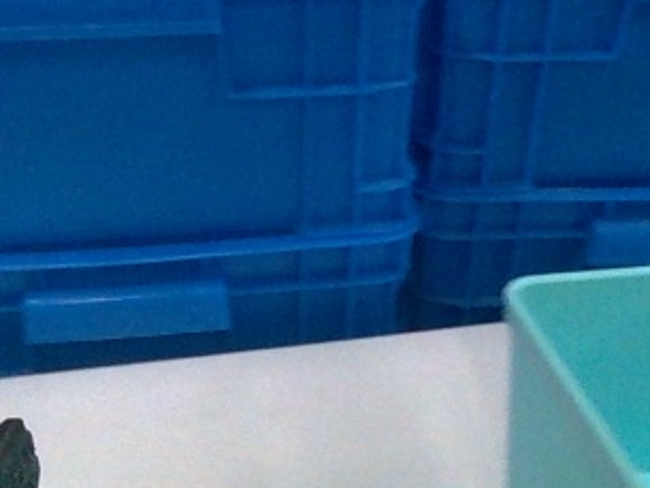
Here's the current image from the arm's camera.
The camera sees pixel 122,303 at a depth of 44.3 centimetres.
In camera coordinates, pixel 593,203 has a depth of 51.1 centimetres.
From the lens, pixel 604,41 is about 47.0 centimetres away.
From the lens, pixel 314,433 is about 40.2 centimetres away.
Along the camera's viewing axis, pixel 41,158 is 41.5 centimetres out.
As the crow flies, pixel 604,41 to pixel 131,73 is 25.4 centimetres.
